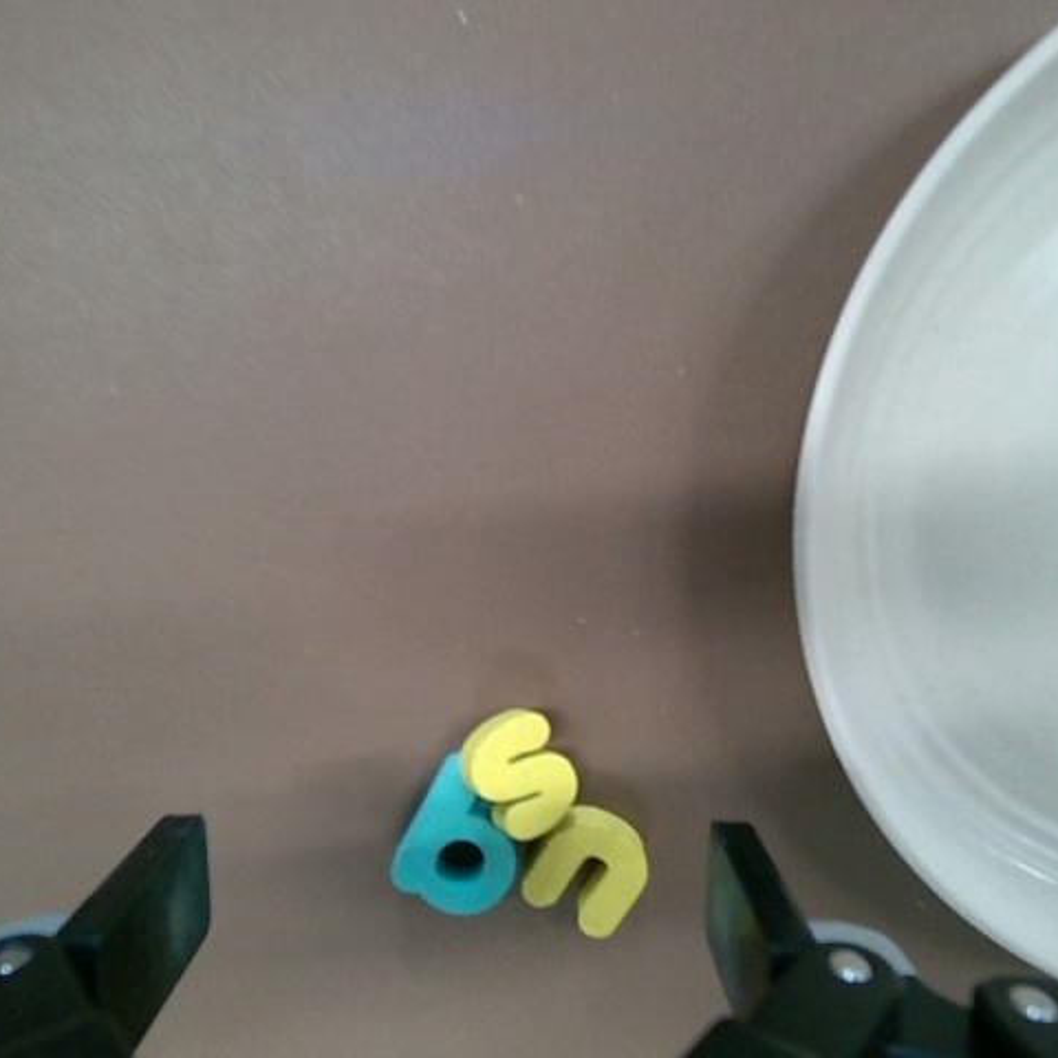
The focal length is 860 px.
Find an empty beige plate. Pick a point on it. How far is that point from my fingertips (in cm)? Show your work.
Where the fingertips would meet: pixel (465, 843), depth ≈ 16.4 cm
Empty beige plate: pixel (999, 508), depth ≈ 16.5 cm
Forward = object depth − fingertip depth = 16.5 − 16.4 = 0.1 cm
Right of the fingertips ≈ 10.4 cm
Down from the fingertips ≈ -6.4 cm
Distance = √(forward² + right² + down²) = √(0.1² + 10.4² + (-6.4)²) = 12.2 cm
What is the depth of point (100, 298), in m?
0.171
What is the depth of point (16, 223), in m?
0.170
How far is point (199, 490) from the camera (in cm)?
17.7
